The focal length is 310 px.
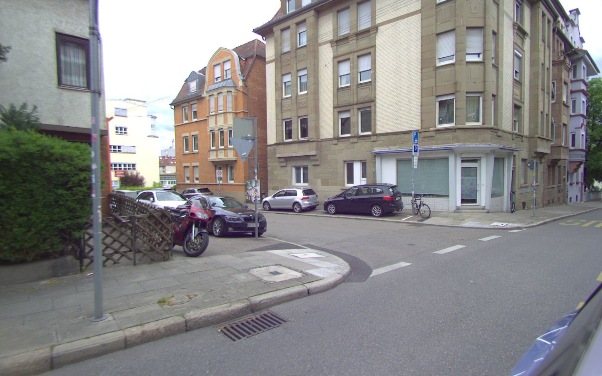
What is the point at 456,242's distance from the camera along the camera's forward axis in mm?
8759

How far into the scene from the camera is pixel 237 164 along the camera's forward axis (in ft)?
91.1

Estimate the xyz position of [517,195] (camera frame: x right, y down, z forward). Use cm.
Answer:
(1396, 64, 1968)

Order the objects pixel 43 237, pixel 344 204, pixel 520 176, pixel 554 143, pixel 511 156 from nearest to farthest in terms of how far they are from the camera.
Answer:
pixel 43 237
pixel 344 204
pixel 511 156
pixel 520 176
pixel 554 143

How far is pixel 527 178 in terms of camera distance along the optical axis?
70.3 ft

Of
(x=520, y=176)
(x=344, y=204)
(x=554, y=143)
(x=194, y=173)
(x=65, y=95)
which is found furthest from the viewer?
(x=194, y=173)

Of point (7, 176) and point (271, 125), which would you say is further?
point (271, 125)

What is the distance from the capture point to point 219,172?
2644 cm

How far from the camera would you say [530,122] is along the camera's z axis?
820 inches

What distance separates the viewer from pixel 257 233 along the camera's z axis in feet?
32.0

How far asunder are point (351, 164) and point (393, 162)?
3008 mm

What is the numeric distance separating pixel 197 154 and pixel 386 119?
20.4 m

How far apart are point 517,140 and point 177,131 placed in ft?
101

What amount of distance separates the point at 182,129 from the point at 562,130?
113 ft

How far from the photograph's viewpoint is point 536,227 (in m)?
12.4

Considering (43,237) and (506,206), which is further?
(506,206)

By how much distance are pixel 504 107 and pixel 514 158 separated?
13.3ft

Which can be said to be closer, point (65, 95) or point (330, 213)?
point (65, 95)

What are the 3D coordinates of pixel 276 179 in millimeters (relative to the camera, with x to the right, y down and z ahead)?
(-1612, -365, 24854)

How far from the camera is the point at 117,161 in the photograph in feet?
209

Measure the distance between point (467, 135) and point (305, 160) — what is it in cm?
1062

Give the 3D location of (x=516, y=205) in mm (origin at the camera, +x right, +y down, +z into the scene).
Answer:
(12715, 1146, 17991)

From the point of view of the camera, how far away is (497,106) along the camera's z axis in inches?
671
